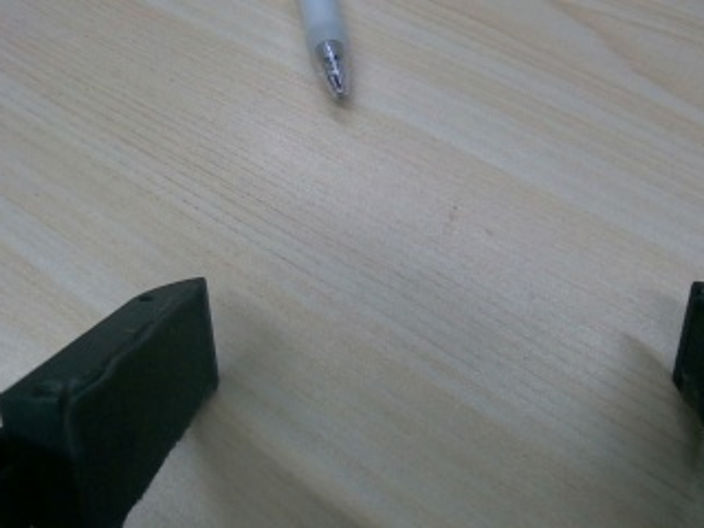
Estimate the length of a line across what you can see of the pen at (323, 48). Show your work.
Real span ≈ 1.0 cm
Endpoints: (310, 51), (347, 45)
Span in pixels = √((347 − 310)² + (51 − 45)²) = 37 px
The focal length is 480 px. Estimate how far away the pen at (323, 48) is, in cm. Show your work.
Distance = focal length × real span / span in pixels = 480 × 1.0 / 37 = 13.0 cm
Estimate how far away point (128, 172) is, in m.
0.122
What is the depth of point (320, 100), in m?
0.133
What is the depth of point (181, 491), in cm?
9.0
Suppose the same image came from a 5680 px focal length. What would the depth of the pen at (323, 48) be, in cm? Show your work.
Distance = focal length × real span / span in pixels = 5680 × 1.0 / 37 = 153.5 cm
